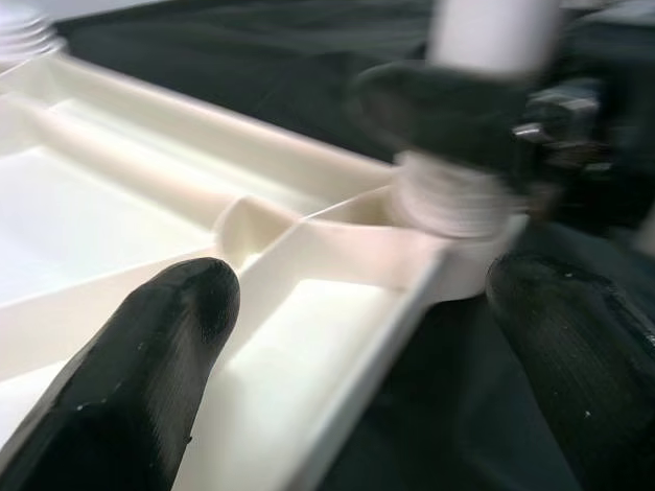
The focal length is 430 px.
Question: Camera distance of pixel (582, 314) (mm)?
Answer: I'd say 69 millimetres.

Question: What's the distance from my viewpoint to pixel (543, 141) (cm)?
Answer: About 9.8 centimetres.

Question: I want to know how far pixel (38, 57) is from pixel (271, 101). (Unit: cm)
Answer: 15.0 centimetres

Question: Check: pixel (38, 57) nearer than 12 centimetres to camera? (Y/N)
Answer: N.

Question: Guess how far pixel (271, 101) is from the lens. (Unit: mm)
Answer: It's 311 millimetres away.

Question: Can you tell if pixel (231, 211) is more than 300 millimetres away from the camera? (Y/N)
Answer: N.

